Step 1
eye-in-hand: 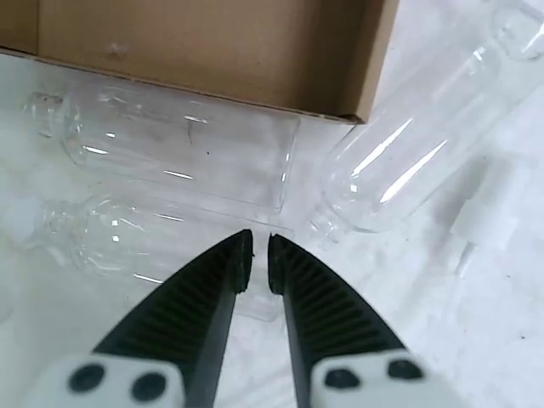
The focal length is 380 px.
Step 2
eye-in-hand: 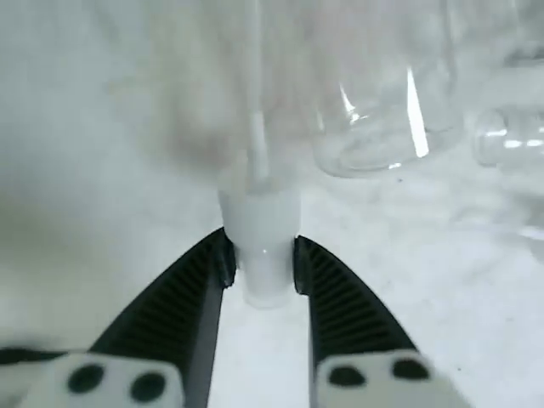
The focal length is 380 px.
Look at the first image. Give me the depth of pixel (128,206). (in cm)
19.6

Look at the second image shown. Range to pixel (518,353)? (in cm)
19.0

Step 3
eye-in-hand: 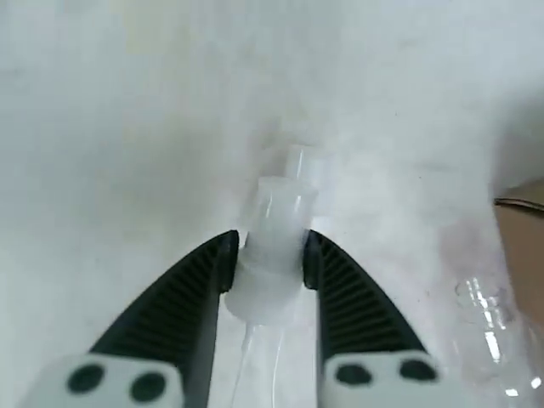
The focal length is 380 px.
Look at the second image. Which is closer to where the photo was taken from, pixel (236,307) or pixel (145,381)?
pixel (145,381)

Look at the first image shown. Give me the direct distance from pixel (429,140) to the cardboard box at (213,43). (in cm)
11.6

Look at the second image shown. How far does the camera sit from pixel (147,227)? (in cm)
15.3

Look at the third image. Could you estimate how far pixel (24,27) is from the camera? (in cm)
14.6

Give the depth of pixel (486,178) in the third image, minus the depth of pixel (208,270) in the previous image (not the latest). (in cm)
5.3

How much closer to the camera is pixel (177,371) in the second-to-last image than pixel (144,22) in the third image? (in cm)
7.4

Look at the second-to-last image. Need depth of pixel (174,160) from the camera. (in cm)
14.4

